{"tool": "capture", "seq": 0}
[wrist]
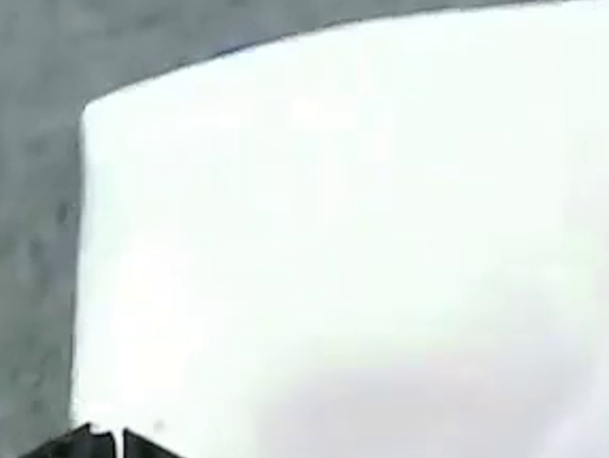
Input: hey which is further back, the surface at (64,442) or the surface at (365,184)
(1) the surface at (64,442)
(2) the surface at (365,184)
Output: (2)
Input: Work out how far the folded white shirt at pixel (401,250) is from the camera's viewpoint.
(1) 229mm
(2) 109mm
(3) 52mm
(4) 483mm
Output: (1)
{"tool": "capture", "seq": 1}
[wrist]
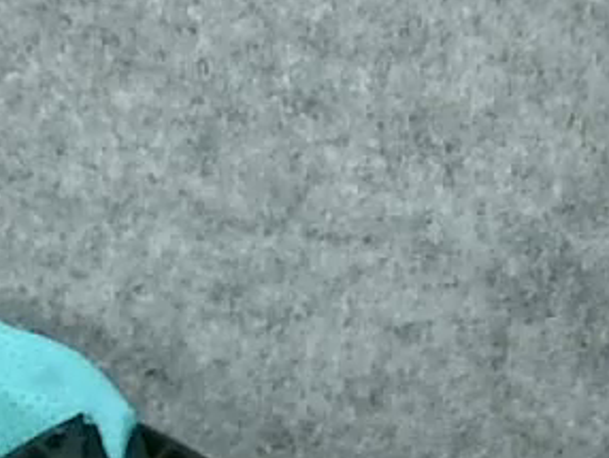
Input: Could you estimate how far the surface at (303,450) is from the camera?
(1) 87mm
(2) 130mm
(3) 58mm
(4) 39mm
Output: (2)
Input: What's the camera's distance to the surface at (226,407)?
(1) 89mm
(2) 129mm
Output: (2)
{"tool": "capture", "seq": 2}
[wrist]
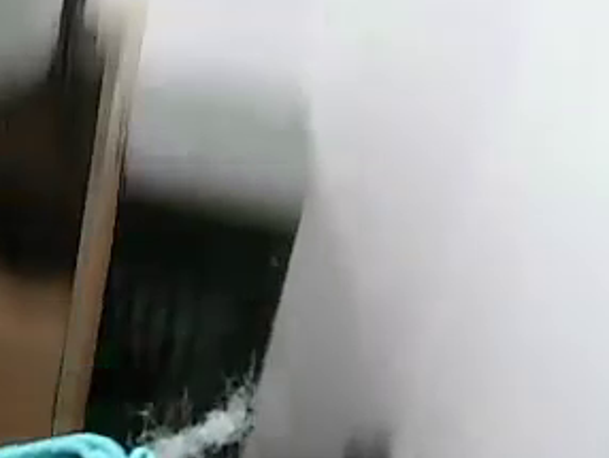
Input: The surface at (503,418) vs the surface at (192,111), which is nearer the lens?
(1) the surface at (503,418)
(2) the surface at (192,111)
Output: (1)
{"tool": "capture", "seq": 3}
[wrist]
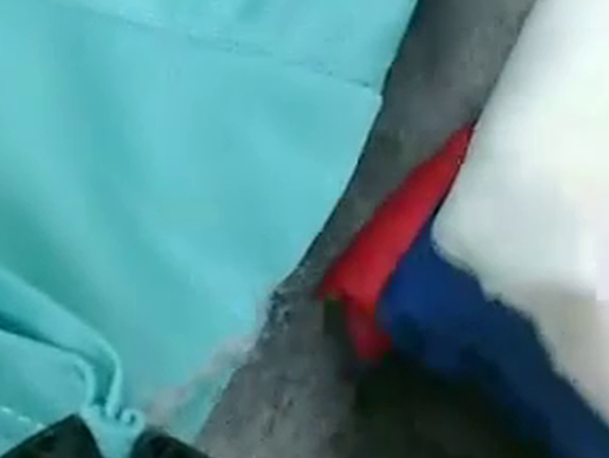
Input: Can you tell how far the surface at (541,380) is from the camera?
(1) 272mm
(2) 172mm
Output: (2)
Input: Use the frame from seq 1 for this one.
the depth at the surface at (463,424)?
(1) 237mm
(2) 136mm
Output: (2)
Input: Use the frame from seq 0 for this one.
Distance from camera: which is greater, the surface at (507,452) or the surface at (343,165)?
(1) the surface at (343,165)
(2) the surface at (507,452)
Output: (1)
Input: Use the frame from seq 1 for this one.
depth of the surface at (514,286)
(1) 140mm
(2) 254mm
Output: (1)
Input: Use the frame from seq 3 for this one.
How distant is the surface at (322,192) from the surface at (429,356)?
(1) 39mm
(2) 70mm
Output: (1)
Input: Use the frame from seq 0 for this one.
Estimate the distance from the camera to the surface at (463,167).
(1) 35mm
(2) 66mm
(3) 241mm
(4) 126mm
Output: (3)
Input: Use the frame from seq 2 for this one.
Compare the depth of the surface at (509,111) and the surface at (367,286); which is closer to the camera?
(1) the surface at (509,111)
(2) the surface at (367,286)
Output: (1)
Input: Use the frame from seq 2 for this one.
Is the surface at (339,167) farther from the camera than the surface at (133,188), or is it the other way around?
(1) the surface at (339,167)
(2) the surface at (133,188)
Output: (1)
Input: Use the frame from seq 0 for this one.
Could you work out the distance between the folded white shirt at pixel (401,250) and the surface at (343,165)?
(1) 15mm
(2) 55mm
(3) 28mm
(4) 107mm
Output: (3)
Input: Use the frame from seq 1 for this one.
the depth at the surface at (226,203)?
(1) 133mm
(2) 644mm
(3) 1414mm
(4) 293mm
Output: (1)
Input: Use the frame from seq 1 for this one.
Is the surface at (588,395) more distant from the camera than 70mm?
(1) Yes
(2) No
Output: (1)
